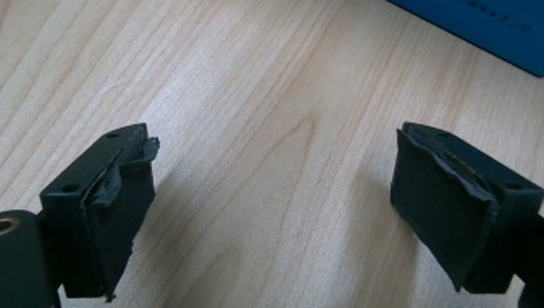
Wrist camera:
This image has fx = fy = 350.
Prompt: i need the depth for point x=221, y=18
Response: 13.3 cm

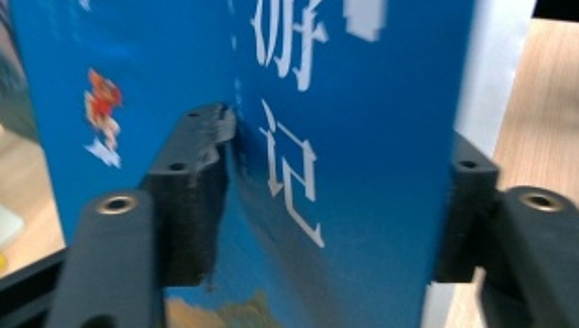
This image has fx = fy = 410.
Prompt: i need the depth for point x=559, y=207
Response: 7.2 cm

